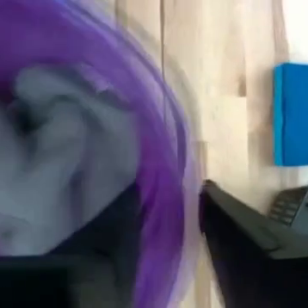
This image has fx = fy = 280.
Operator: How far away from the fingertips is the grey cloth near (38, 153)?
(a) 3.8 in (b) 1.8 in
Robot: (a)
